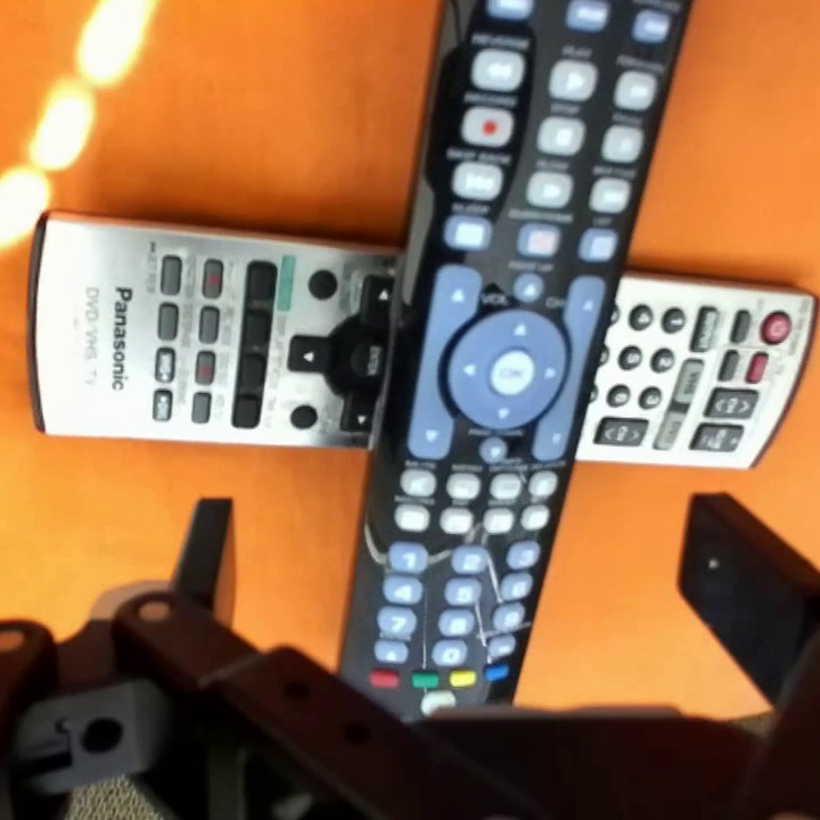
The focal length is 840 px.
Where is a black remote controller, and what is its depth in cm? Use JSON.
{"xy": [551, 81], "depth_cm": 14.0}
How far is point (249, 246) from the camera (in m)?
0.18
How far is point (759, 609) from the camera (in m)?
0.13
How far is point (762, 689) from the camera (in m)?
0.13
